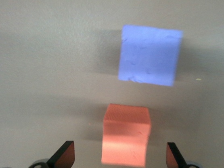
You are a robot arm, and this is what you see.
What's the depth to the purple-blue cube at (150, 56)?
6.6 inches.
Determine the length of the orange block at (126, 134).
3.3 inches.
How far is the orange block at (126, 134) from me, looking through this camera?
7.7 inches.
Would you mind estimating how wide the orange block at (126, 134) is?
2.3 inches.
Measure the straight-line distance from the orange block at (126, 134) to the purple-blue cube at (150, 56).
3.9 inches.
